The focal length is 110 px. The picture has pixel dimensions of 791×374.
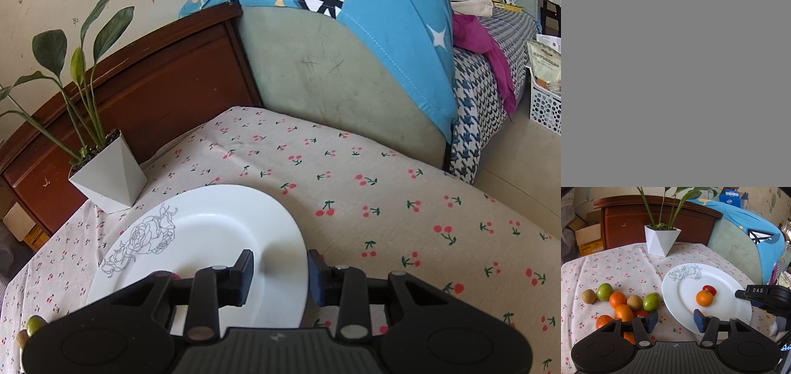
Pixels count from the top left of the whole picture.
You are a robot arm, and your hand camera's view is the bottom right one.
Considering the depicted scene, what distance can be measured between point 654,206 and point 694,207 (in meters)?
0.140

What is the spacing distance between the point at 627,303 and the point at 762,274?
1.365 feet

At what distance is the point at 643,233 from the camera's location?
314mm

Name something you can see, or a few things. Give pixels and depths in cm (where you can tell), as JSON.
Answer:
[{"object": "green cushion", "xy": [733, 249], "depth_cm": 38.0}, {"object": "white angular pot", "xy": [661, 241], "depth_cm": 26.9}, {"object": "cardboard box", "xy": [588, 237]}, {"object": "red cherry tomato", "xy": [709, 289], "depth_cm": 20.1}, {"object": "white plate", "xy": [726, 287], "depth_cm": 23.1}, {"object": "brown wooden headboard", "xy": [656, 219]}]

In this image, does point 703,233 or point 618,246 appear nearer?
point 618,246

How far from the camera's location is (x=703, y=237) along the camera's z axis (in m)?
0.441

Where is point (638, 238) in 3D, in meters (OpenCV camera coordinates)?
(-0.128, -0.160, 0.316)

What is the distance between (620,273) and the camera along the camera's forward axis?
220 mm

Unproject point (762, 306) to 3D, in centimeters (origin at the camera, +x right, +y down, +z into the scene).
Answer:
(14.1, 3.2, 13.2)

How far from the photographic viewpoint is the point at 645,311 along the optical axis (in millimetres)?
155

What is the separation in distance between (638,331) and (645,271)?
183 millimetres

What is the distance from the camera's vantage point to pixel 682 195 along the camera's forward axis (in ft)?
1.830

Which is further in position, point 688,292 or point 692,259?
point 692,259

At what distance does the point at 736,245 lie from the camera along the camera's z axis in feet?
1.195

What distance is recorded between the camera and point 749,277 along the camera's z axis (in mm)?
344

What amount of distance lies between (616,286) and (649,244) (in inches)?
6.25

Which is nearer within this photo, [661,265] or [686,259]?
[661,265]

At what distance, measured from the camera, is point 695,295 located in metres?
0.205
